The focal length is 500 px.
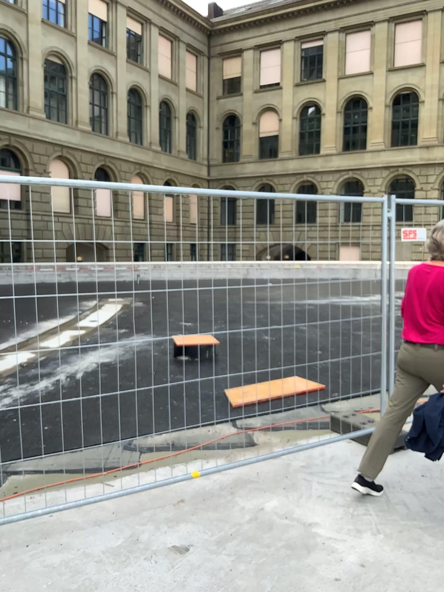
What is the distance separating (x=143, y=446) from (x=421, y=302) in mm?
2345

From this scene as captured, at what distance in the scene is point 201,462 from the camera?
369 cm

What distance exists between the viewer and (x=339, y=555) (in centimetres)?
255

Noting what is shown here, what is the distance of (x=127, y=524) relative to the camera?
2.85m

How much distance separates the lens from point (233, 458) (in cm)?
377

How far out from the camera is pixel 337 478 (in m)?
3.41

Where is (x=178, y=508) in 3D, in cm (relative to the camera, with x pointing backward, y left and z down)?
(-302, 27, 130)

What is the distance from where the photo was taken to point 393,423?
306cm

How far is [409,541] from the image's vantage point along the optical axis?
8.73 ft

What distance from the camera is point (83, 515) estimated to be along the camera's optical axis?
2.95 metres

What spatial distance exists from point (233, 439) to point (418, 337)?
180 cm

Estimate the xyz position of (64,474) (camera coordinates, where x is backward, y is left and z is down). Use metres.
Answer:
(-3.52, 1.12, 1.27)

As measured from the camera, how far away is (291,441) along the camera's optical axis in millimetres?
4070

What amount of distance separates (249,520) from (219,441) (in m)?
1.20

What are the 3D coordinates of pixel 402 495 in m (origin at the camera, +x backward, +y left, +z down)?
(-3.15, -1.14, 1.27)
